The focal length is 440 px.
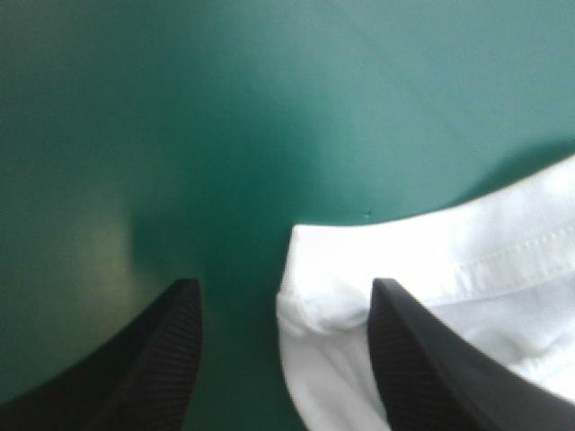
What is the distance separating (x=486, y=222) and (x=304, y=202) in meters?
0.053

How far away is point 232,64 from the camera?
125 millimetres

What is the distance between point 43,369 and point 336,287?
0.298 ft

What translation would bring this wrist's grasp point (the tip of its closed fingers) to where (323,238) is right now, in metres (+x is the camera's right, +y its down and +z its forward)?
(0.010, -0.018, 0.011)

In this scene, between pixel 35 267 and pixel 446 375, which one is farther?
pixel 35 267

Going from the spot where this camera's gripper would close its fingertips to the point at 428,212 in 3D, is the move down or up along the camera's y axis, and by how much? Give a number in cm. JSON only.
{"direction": "up", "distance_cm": 2.6}

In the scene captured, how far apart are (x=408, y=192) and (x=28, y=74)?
0.112 metres

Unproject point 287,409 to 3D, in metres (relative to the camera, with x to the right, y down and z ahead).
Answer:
(0.001, 0.068, 0.140)

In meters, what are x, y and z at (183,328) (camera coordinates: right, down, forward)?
(-0.023, 0.030, 0.101)

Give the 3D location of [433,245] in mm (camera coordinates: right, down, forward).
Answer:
(44, 15, 132)

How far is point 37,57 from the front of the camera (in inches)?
4.90

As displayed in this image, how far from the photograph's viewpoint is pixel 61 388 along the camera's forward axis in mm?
69

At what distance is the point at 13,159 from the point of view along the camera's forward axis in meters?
0.127

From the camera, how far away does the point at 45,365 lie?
134 millimetres

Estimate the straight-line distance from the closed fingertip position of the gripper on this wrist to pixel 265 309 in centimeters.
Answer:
1.6

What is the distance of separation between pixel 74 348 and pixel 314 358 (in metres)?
0.072

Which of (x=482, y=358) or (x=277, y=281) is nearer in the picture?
(x=482, y=358)

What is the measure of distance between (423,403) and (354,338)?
0.054 meters

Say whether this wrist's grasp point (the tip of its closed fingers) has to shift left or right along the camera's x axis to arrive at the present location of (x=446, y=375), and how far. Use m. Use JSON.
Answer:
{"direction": "right", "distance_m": 0.025}

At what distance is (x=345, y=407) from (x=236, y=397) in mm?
33

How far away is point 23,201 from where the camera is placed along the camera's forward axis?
0.129m

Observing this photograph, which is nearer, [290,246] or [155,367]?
[155,367]

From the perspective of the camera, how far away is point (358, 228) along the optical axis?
0.130m

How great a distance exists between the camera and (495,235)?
0.425 feet

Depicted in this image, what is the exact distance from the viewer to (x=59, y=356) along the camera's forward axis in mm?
134
